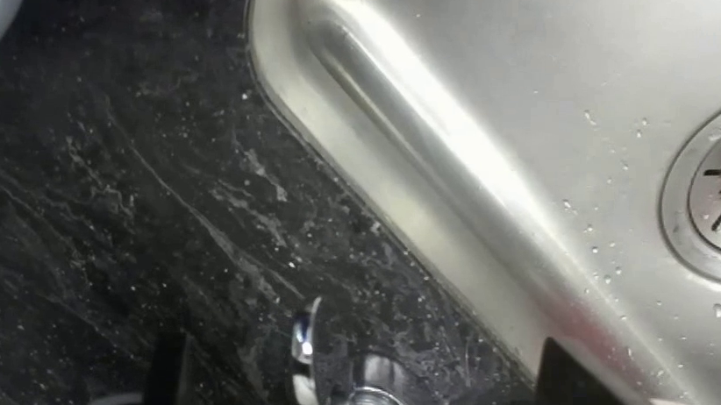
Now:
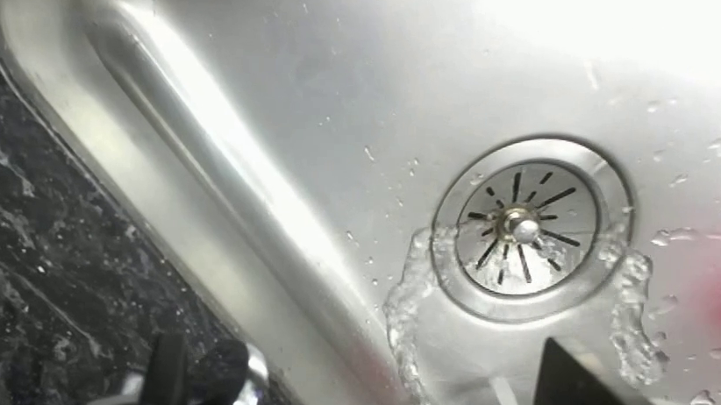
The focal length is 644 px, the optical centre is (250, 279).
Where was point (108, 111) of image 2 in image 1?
[333, 108]
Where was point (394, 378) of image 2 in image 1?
[617, 346]
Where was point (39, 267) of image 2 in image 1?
[290, 263]
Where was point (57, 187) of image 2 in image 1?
[308, 191]
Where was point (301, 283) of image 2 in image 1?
[515, 256]
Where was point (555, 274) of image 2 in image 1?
out of view
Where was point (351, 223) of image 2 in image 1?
[567, 191]
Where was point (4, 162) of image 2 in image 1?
[261, 172]
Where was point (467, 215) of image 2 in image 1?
[704, 172]
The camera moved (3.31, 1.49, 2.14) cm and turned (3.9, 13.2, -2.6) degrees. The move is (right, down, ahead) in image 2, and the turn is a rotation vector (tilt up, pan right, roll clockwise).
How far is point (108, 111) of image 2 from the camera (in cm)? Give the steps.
In image 1: (333, 108)
Lens distortion: small
With the camera's turn undone = (333, 108) rotated by (-3.9, -13.2, 2.6) degrees = (190, 155)
Shift in x = 190 - 108 = 82 px
Pixels from centre = 190 - 250 = -60 px
Depth = (focal length × move right - pixels from centre × move ahead) / shift = (644 × 3.31 - (-60) × 2.14) / 82 = (2131.64 - (-128.4)) / 82 = 2260.04 / 82 = 27.6 cm
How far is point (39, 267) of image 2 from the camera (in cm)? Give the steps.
In image 1: (290, 263)
Lens distortion: small
With the camera's turn undone = (290, 263) rotated by (-3.9, -13.2, 2.6) degrees = (140, 306)
Shift in x = 140 - 39 = 101 px
Pixels from centre = 140 - 250 = -110 px
Depth = (focal length × move right - pixels from centre × move ahead) / shift = (644 × 3.31 - (-110) × 2.14) / 101 = (2131.64 - (-235.4)) / 101 = 2367.04 / 101 = 23.4 cm
